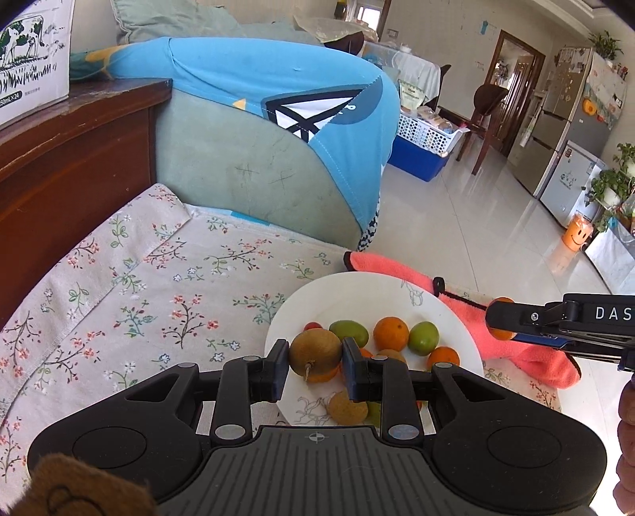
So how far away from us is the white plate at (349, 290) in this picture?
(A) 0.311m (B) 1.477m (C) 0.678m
A

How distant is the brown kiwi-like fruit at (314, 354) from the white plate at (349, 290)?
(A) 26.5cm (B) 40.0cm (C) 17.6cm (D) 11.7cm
C

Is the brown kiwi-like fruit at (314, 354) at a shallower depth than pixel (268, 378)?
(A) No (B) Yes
A

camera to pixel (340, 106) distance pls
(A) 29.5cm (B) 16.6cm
A

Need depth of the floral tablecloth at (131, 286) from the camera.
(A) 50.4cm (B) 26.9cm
B

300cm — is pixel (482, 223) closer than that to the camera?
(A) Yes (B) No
A

